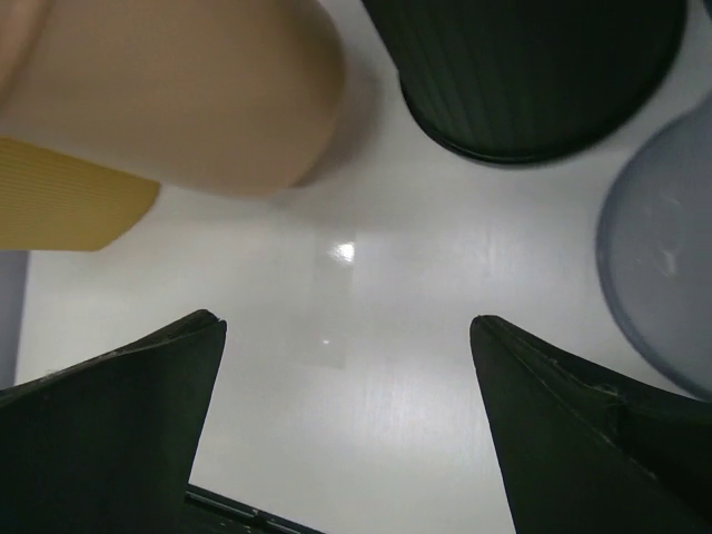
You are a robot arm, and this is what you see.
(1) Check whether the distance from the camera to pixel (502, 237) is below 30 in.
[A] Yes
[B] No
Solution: [A]
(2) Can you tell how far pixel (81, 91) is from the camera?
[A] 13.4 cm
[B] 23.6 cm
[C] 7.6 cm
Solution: [B]
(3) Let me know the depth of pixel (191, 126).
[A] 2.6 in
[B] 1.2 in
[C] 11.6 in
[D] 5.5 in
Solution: [C]
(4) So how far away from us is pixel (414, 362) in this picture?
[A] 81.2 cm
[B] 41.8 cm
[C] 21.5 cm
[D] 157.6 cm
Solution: [B]
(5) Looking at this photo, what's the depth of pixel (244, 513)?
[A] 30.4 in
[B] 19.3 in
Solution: [B]
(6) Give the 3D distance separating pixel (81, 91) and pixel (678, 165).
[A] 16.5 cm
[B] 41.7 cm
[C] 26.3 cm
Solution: [B]
